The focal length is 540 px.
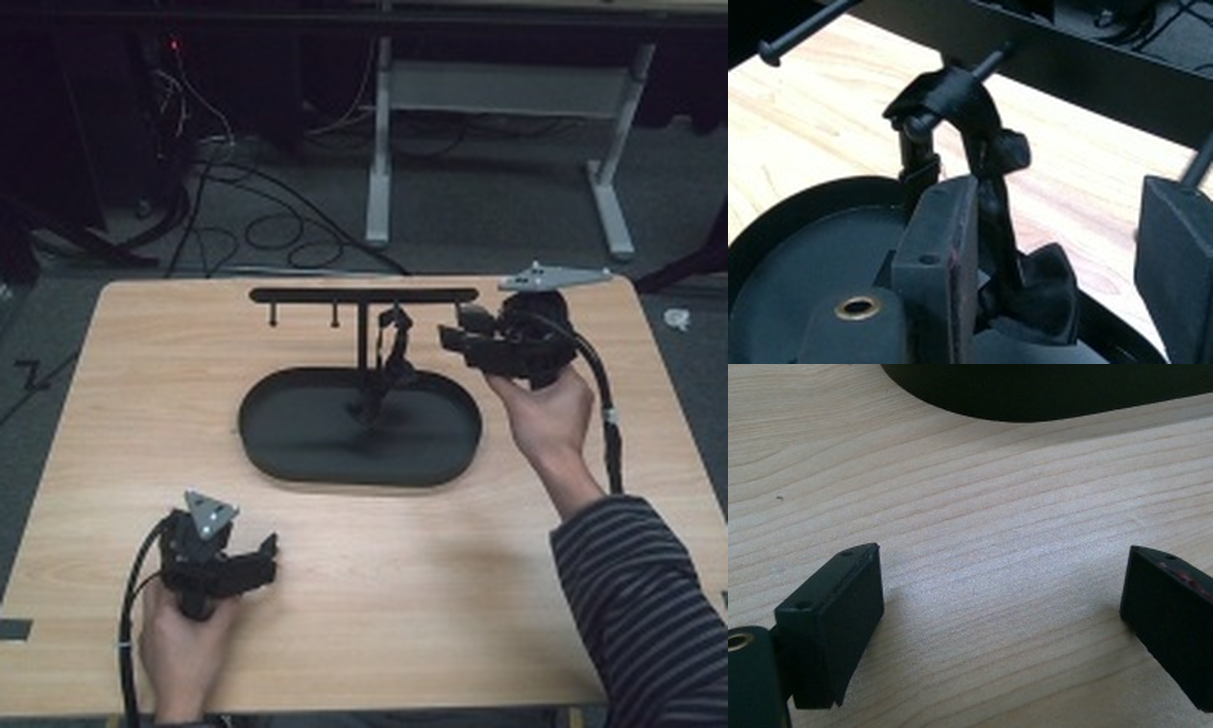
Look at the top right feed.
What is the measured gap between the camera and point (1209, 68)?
1.439 metres

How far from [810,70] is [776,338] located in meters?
0.284

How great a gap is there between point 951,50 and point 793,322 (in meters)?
0.215

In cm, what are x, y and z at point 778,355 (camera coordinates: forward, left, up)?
(31.0, 10.8, -9.8)

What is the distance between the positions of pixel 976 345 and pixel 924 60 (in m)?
0.295

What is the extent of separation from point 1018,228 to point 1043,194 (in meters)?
0.034

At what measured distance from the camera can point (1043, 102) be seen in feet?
1.409

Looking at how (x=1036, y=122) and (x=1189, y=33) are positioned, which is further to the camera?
(x=1189, y=33)

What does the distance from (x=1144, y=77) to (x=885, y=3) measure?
0.316ft

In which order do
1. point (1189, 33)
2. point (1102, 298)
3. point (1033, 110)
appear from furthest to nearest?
point (1189, 33), point (1033, 110), point (1102, 298)

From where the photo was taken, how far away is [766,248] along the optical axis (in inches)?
14.24

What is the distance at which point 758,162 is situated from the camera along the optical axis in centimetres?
43.9

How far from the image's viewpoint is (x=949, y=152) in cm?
41.0

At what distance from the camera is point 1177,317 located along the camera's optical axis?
0.084 m

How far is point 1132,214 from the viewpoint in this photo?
1.106ft

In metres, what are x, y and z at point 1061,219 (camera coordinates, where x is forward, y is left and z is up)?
(0.345, -0.059, -0.024)

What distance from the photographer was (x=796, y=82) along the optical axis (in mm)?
511

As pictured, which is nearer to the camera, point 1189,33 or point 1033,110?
point 1033,110

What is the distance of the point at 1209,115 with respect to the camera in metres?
0.128

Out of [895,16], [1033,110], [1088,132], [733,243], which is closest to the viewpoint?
[895,16]

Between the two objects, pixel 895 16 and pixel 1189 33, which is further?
pixel 1189 33

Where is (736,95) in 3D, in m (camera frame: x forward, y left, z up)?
(0.513, 0.212, 0.079)

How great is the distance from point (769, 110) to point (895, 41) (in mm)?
135
